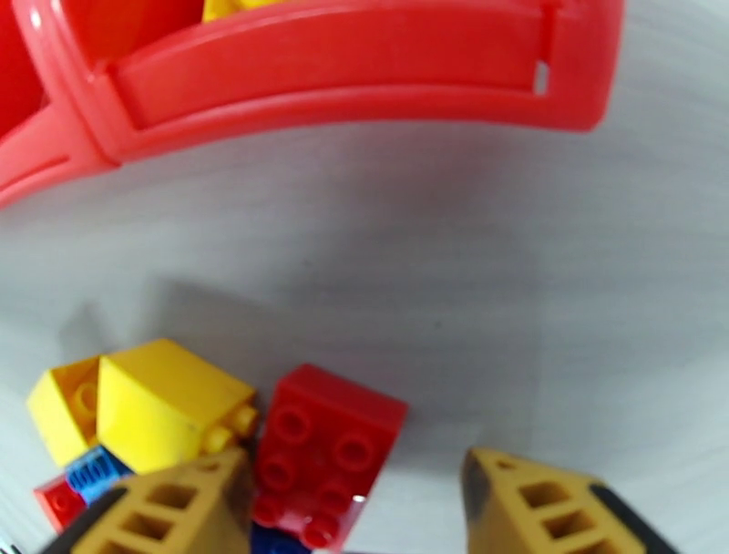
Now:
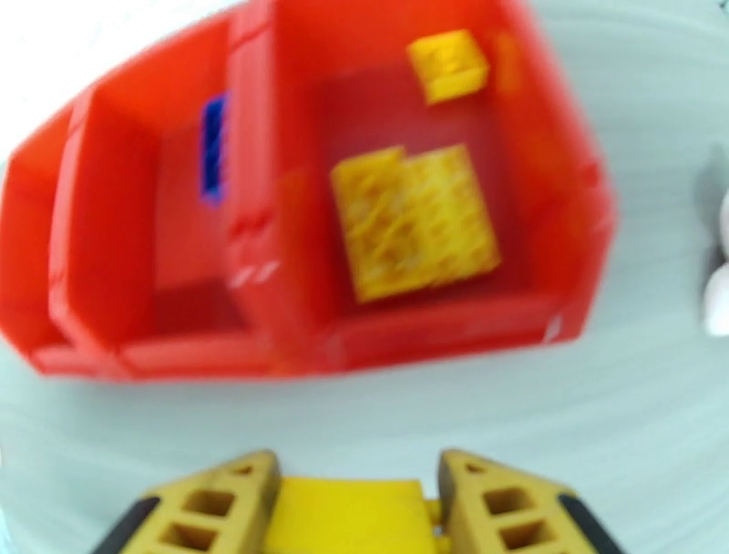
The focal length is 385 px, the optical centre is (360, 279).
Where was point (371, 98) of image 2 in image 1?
out of view
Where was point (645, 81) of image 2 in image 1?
out of view
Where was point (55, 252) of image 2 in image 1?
out of view
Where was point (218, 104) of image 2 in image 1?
out of view
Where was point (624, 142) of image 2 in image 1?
out of view
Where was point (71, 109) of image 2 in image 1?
out of view
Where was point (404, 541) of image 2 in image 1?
moved
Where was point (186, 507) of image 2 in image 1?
on the gripper
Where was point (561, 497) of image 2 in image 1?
on the gripper
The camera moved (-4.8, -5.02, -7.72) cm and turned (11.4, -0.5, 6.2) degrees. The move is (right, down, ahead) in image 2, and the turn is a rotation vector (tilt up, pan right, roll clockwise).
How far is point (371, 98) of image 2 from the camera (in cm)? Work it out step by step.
Match in image 1: out of view, so can't triangulate
Depth ≈ 20.1 cm
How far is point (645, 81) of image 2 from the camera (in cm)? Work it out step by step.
Match in image 1: out of view, so can't triangulate
Depth ≈ 16.9 cm
